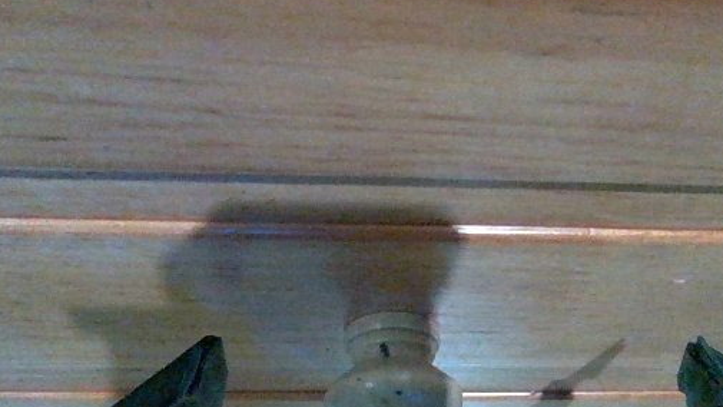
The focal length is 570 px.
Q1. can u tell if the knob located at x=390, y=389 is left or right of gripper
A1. My answer: left.

